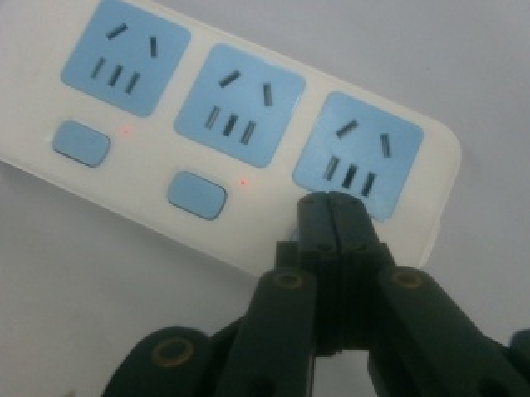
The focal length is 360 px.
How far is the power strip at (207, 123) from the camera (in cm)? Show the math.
Physical size ~ 6.9 cm
Edges: (161, 231), (243, 40)
Size in the image = sqrt((243 - 161)**2 + (231 - 40)**2) = 208 px
Depth = focal length * physical size / size in the image = 360 * 6.9 / 208 = 11.9 cm
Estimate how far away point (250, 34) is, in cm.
15.4
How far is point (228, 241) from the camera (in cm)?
11.5
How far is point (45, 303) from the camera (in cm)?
14.0
